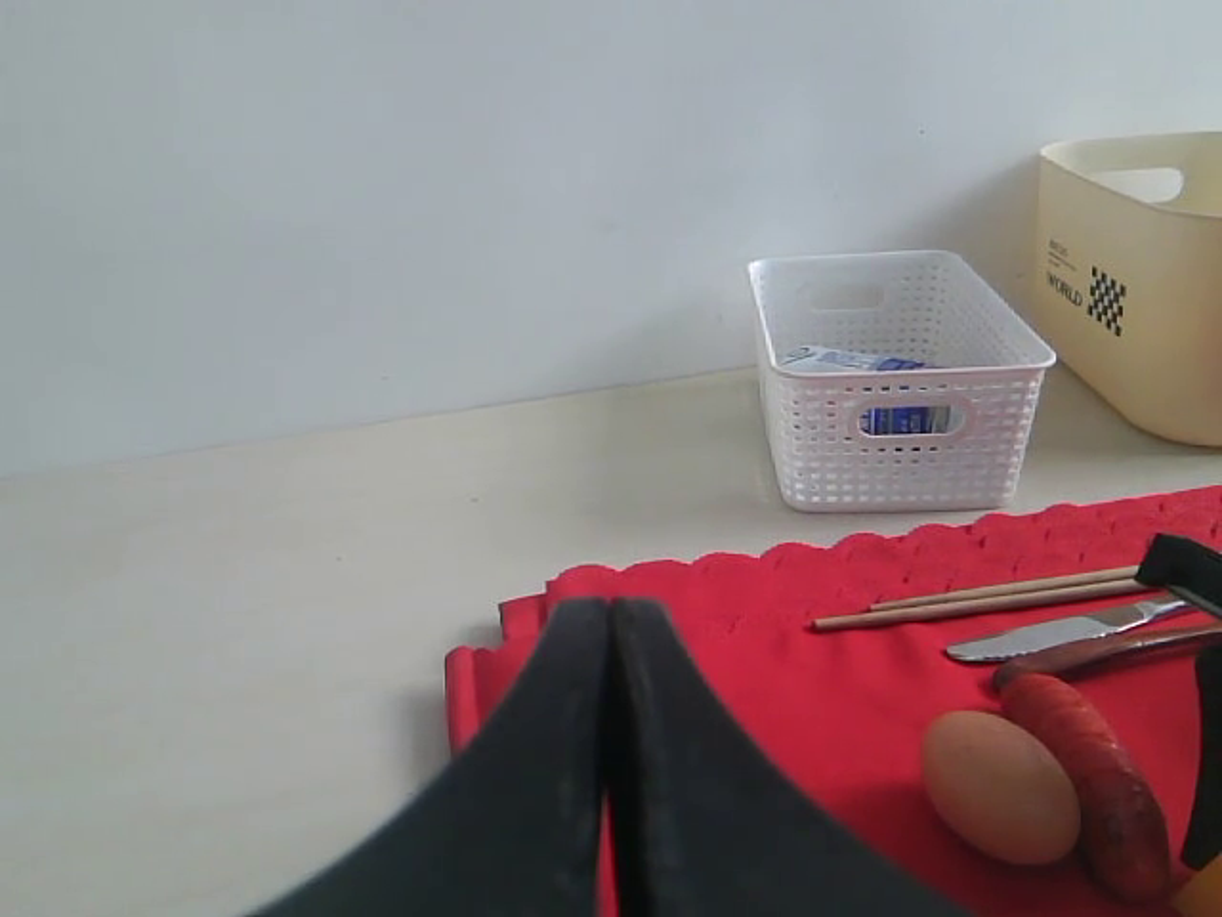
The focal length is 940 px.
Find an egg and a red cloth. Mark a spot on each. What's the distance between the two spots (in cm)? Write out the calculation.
Egg: pixel (999, 788), depth: about 31.8 cm
Red cloth: pixel (837, 705), depth: about 39.9 cm
Difference in the image plane: about 3.4 cm
Depth difference = 39.9 - 31.8 = 8.1 cm
Straight-line distance = sqrt(difference in the image plane^2 + depth difference^2) = sqrt(3.4^2 + 8.1^2) = 8.8 cm
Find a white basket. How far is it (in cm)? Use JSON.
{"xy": [923, 306], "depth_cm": 72.0}
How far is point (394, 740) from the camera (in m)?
0.41
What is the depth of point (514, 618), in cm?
45.8
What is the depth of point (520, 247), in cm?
68.4
